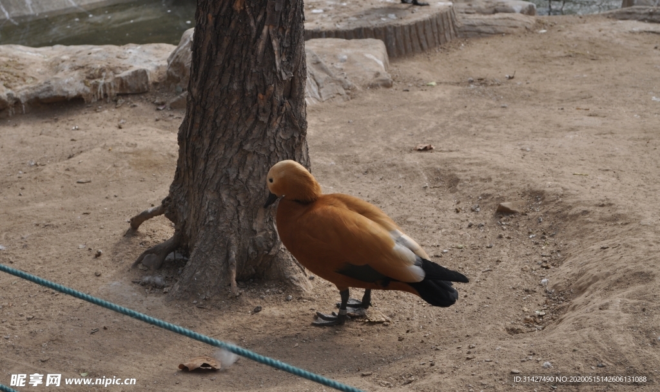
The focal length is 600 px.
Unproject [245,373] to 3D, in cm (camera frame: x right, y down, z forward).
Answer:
(-44, 94, 315)

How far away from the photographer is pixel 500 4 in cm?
1119

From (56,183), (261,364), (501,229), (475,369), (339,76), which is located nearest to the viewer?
(475,369)

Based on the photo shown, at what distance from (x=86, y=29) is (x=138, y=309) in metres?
10.6

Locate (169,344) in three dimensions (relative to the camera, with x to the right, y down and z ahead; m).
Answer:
(-0.92, 0.86, 3.45)

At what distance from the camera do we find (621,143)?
557cm

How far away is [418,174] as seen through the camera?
558 centimetres

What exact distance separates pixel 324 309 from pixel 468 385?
143 centimetres

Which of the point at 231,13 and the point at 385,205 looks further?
the point at 385,205

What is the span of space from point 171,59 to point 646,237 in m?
5.88

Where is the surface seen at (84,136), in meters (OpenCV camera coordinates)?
(-2.71, -0.66, 6.59)

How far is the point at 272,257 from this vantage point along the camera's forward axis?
408 cm

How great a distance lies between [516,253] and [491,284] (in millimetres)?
463

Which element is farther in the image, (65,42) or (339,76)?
(65,42)

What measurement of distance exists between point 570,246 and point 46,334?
11.1 feet

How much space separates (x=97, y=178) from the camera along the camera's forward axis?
5.62 m

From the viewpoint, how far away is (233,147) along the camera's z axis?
151 inches

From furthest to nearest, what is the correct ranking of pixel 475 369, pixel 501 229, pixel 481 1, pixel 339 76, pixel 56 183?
pixel 481 1 > pixel 339 76 > pixel 56 183 > pixel 501 229 > pixel 475 369

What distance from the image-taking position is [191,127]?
155 inches

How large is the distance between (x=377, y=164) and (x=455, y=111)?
174 centimetres

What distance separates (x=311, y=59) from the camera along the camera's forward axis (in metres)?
7.82

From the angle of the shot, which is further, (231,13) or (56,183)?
(56,183)

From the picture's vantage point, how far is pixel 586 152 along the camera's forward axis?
5457mm
